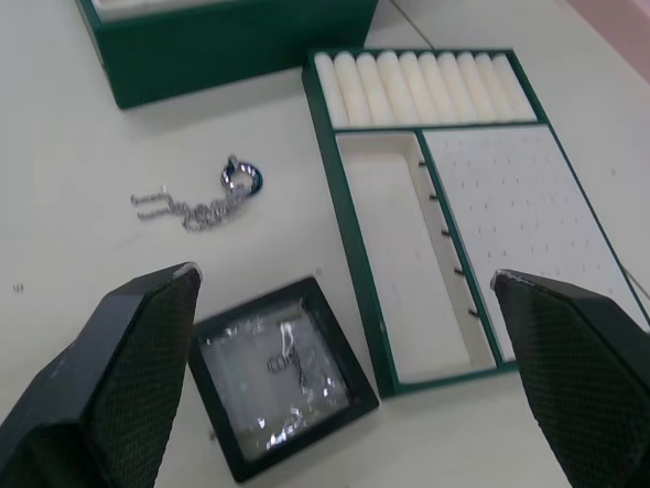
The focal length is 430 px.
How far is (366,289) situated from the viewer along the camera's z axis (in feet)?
0.714

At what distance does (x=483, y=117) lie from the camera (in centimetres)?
28.0

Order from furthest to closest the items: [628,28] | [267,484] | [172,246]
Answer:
[628,28] > [172,246] > [267,484]

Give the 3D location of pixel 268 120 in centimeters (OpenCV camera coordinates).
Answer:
(-3.5, -7.6, 26.6)

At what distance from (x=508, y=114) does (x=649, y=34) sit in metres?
0.188

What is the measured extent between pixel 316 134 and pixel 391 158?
0.159ft

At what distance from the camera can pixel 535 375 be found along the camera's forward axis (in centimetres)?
8.8

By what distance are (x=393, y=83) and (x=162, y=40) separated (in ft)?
0.456

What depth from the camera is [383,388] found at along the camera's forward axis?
0.668 feet

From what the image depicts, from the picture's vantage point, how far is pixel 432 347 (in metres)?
0.220

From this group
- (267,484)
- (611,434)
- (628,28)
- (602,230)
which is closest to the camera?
(611,434)

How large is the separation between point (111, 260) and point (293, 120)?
5.31 inches

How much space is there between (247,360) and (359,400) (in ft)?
0.177

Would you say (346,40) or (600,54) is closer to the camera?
(346,40)

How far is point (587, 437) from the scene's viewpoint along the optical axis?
72mm

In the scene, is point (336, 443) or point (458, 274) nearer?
point (336, 443)

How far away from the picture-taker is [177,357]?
8.7 centimetres

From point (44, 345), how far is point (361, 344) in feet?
0.488

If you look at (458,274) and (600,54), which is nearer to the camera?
(458,274)

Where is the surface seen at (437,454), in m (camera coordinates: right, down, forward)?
(0.054, 0.102, 0.208)

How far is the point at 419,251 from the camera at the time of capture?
0.241 m

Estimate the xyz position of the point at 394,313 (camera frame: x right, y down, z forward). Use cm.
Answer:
(3.6, 3.6, 22.3)

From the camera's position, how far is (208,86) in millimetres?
263
